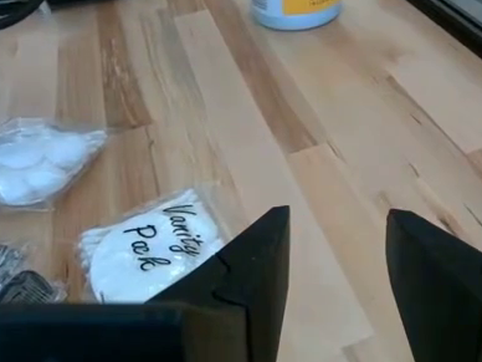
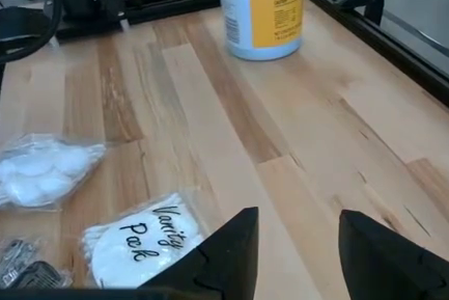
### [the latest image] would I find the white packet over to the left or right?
left

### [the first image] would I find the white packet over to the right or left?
left

